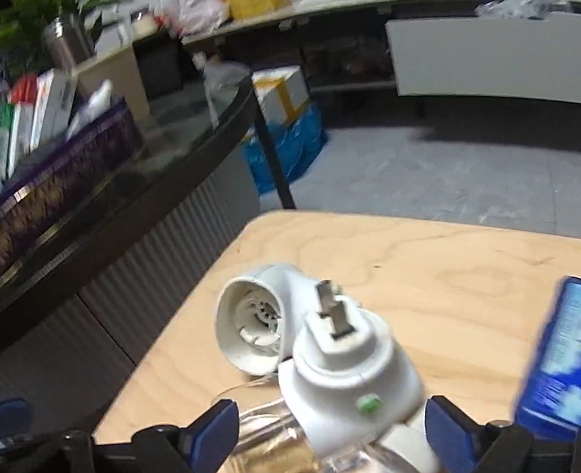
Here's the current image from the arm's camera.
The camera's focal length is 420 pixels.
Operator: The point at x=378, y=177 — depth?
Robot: 107.4cm
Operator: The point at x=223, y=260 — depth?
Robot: 32.1cm
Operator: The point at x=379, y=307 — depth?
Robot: 23.9cm
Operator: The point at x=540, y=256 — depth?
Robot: 23.3cm
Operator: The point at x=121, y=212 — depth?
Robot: 31.9cm
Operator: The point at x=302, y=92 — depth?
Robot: 119.4cm
